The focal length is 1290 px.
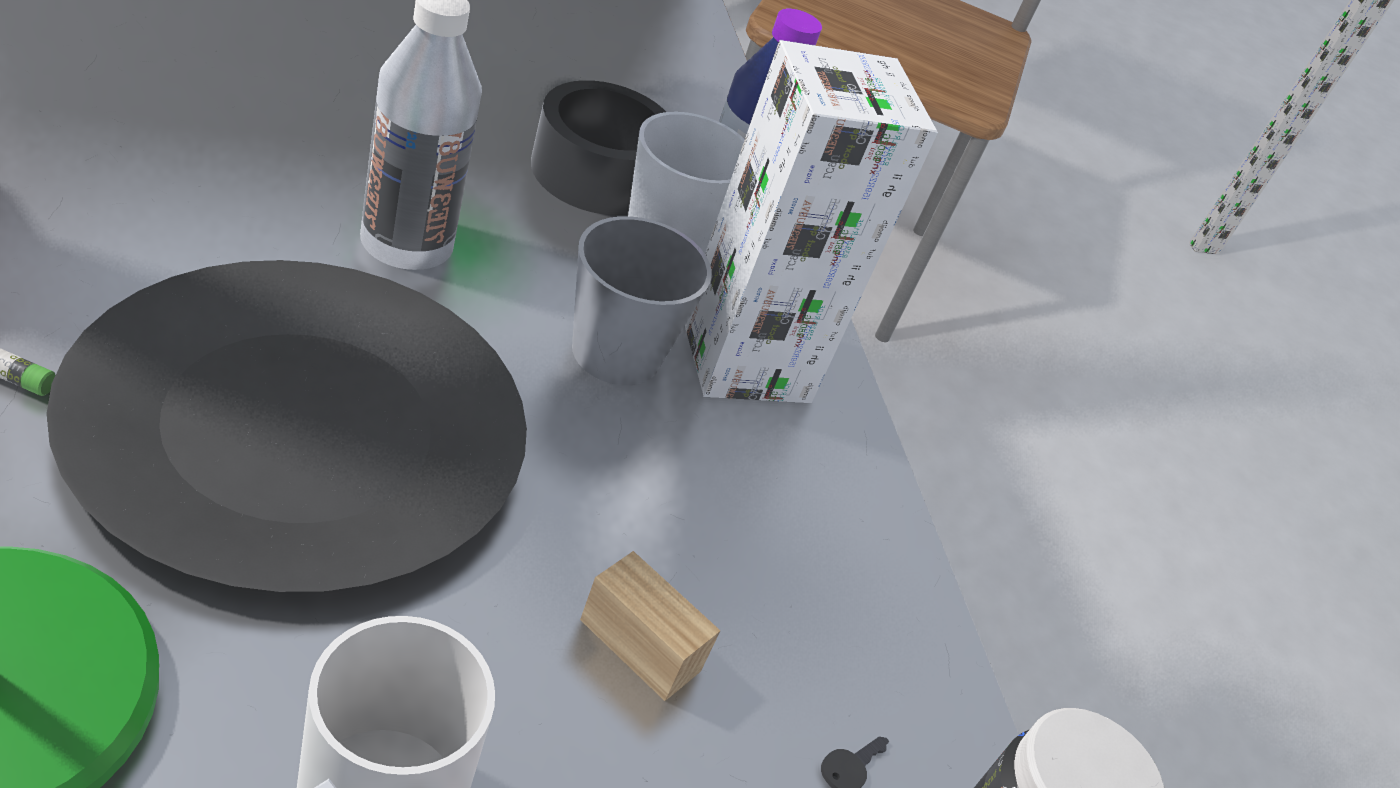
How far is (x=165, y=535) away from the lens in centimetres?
61.1

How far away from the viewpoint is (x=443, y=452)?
0.705 meters

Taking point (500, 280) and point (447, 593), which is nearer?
point (447, 593)

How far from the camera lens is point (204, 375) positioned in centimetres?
70.2

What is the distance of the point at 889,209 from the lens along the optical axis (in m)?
0.723

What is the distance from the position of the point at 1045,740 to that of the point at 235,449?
1.402 ft

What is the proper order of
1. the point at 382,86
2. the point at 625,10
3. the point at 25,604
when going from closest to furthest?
the point at 25,604 → the point at 382,86 → the point at 625,10

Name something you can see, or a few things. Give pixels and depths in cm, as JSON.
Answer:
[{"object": "plate", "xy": [286, 426], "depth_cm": 69.2}]

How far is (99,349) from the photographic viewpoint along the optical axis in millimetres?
681

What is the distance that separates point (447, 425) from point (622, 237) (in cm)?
16.4

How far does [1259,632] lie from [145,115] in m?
1.793

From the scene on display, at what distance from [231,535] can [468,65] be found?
0.300 m

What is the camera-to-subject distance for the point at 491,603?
0.651 meters

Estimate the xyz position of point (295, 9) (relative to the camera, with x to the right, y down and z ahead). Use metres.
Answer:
(-0.313, -0.297, 0.996)

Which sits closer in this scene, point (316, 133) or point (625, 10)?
point (316, 133)

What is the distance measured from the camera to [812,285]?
0.754 metres

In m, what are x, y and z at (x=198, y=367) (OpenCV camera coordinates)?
(-0.274, -0.014, 0.704)

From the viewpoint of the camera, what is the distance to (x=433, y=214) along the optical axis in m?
0.791
